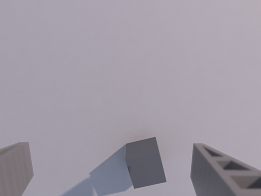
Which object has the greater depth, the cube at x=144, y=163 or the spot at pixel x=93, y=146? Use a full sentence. Between the spot at pixel x=93, y=146 and the cube at x=144, y=163, the one that lies farther from the camera is the spot at pixel x=93, y=146.
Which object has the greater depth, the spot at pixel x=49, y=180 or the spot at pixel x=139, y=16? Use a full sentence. Between the spot at pixel x=139, y=16 and the spot at pixel x=49, y=180, the one that lies farther from the camera is the spot at pixel x=49, y=180.
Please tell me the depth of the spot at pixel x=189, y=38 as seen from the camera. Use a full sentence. Seen from the camera, the spot at pixel x=189, y=38 lies at a depth of 11.9cm.
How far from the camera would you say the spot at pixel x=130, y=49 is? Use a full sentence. The depth at the spot at pixel x=130, y=49 is 12.1cm.
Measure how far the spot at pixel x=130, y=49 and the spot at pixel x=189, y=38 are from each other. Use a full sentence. Measured point to point, the spot at pixel x=130, y=49 and the spot at pixel x=189, y=38 are 3.5cm apart.
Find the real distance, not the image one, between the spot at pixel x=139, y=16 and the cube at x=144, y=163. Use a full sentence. Taking depth into account, the spot at pixel x=139, y=16 and the cube at x=144, y=163 are 8.4cm apart.
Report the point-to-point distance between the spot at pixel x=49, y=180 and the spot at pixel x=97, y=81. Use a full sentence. The Euclidean distance from the spot at pixel x=49, y=180 to the spot at pixel x=97, y=81 measures 8.3cm.
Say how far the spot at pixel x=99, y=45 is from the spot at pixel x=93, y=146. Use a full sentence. Between the spot at pixel x=99, y=45 and the spot at pixel x=93, y=146, the distance is 6.7cm.
